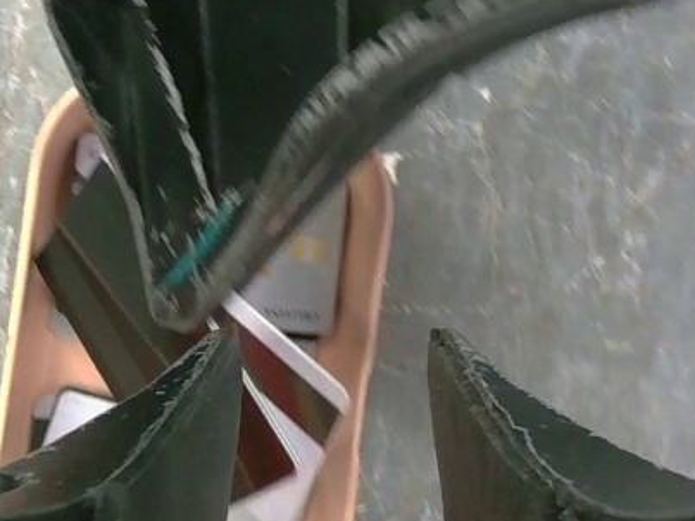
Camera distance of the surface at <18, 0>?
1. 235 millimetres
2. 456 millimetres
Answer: 1
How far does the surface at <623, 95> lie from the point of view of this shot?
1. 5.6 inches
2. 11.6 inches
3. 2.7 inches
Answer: 2
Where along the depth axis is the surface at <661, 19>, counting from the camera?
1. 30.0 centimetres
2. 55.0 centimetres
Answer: 1
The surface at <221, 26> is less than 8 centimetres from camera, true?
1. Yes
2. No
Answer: 2
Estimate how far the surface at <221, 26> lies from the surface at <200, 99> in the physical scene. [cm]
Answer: 1.4 centimetres.
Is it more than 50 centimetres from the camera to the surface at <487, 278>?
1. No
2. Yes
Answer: 1
